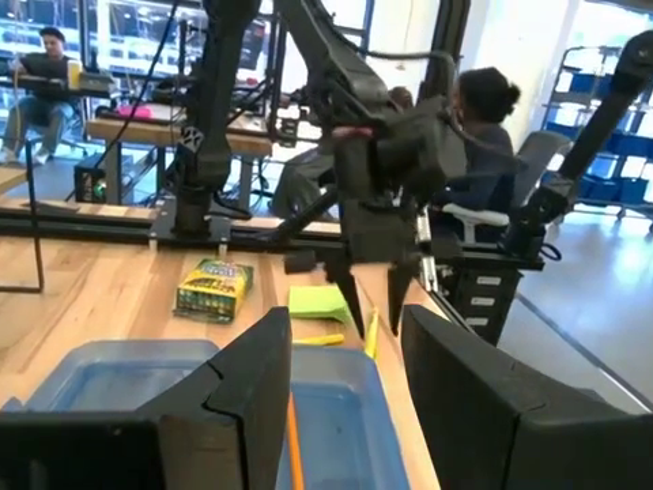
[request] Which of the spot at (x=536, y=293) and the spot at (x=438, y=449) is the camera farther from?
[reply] spot at (x=536, y=293)
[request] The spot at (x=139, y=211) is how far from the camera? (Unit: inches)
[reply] 32.1
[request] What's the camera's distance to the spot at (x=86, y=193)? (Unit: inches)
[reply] 92.0
